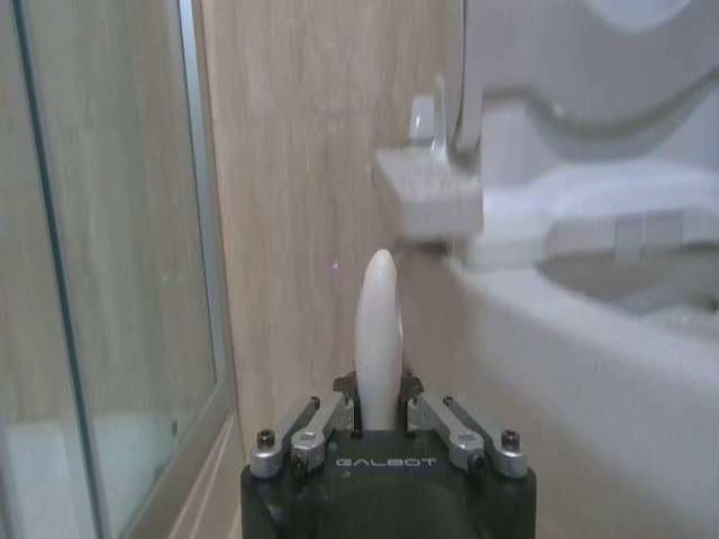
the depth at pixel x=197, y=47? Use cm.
67.7 cm, roughly.

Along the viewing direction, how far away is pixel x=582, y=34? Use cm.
39.4 cm.

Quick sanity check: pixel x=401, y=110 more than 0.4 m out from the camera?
yep

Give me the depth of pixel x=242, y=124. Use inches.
That's 27.3 in.

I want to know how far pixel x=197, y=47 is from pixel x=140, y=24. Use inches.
Somewhere around 4.5 in.

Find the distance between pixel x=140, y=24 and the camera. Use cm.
Pixel x=140, y=24 sits about 57.4 cm away.

